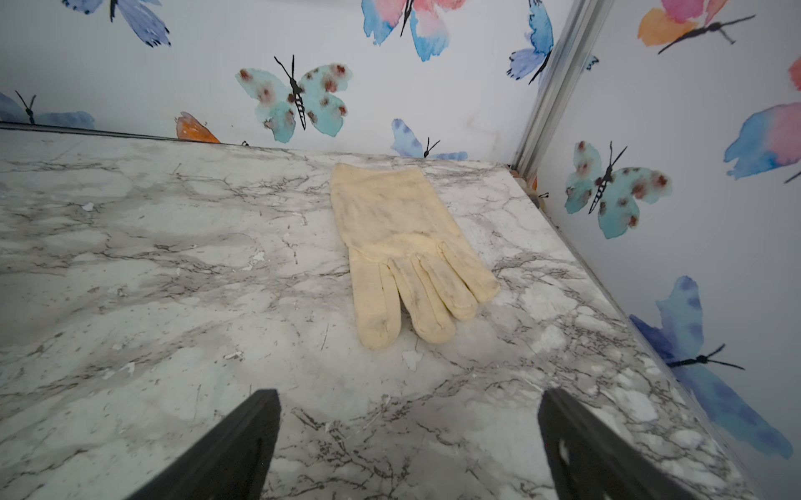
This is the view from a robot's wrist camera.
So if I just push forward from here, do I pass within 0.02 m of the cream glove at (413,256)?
No

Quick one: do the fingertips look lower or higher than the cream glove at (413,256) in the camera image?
Lower.

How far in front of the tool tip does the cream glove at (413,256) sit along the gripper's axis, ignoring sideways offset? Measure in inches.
7 in forward.

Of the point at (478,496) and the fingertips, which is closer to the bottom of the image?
The point at (478,496).

